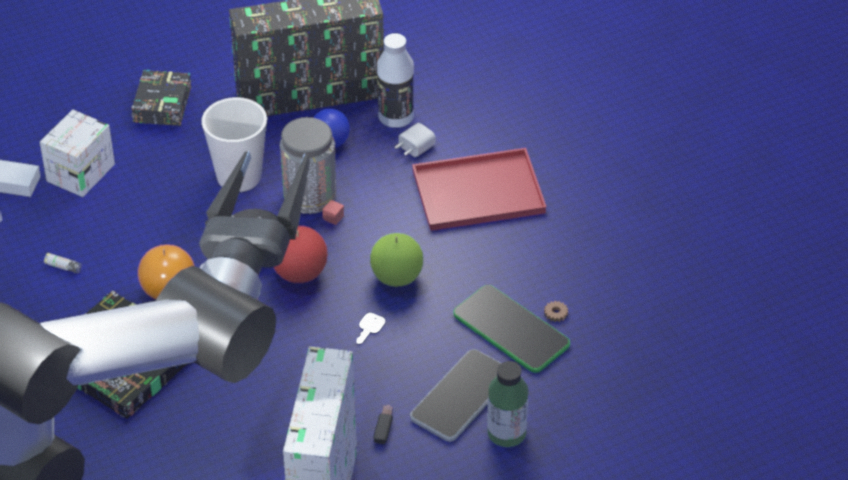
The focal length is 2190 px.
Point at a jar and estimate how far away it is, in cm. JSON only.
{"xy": [321, 157], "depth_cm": 300.0}
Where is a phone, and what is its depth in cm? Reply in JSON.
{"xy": [511, 328], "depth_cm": 291.2}
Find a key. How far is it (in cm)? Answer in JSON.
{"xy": [370, 326], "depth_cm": 292.2}
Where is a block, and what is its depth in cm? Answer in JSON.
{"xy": [333, 212], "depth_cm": 304.5}
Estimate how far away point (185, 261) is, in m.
2.927
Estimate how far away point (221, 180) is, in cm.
309.9
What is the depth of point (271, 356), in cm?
289.0
